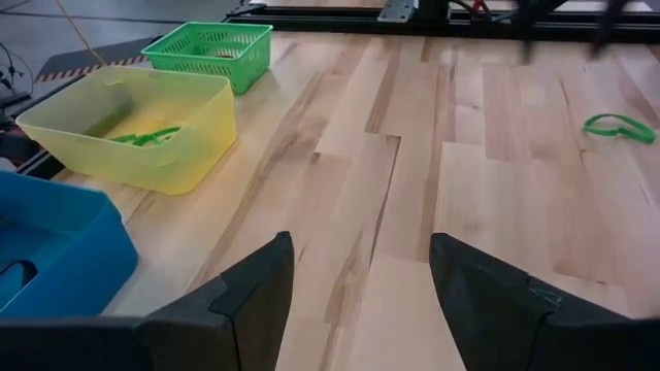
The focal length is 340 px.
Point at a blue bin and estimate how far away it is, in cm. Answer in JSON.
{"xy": [63, 232], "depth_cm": 30.0}
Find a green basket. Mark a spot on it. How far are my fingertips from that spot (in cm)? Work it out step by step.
Where the fingertips would meet: pixel (363, 246), depth ~ 11.0 cm
Green basket: pixel (223, 49), depth ~ 52.2 cm
Ahead = object depth - fingertip depth = 52.2 - 11.0 = 41.2 cm
Right of the fingertips ~ -18.2 cm
Down from the fingertips ~ -23.7 cm
Distance = sqrt(ahead**2 + right**2 + down**2) = sqrt(41.2**2 + (-18.2)**2 + (-23.7)**2) = 50.9 cm
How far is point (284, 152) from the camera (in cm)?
36.4
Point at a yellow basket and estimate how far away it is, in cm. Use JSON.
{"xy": [127, 101], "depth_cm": 42.1}
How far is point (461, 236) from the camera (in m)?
0.270
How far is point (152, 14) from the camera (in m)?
3.451
